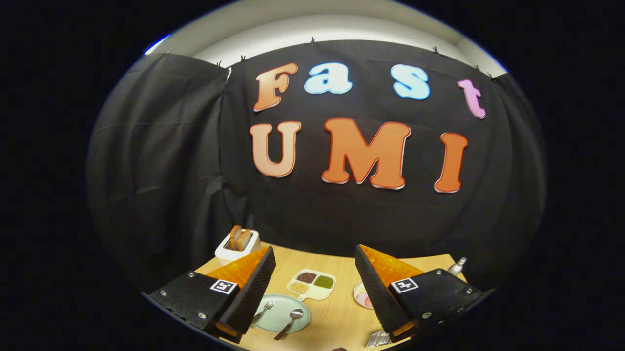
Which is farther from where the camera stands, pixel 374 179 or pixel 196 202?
pixel 196 202

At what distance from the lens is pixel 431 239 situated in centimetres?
62.0

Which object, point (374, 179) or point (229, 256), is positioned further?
point (374, 179)

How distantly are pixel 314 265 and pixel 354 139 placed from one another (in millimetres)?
673

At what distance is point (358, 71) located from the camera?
568 mm

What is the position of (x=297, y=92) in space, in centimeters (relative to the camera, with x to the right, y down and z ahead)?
(-9.6, -51.7, 68.9)

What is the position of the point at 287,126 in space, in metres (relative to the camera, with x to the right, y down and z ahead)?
(-0.146, -0.320, 0.746)

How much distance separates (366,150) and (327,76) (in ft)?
1.533

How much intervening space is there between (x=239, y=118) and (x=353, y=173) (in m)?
0.775

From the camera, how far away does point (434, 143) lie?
1.768 feet

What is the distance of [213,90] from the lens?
0.768m

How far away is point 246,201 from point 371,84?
107.5cm

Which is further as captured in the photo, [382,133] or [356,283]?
[382,133]

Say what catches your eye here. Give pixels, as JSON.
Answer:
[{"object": "plate", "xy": [273, 319]}, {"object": "bench", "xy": [337, 317]}]

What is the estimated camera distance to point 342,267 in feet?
2.022

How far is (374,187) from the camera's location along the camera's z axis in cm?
67.6

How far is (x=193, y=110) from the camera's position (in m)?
0.676

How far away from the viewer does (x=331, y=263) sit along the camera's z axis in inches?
25.53
